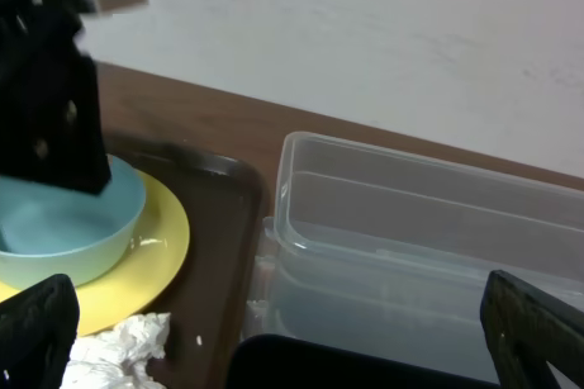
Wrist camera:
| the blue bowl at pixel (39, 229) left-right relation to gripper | Left |
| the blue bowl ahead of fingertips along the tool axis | 18.2 cm |
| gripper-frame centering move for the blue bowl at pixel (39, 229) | Left by 17.3 cm and down by 10.3 cm |
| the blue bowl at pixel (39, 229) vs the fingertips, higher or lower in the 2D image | Higher |
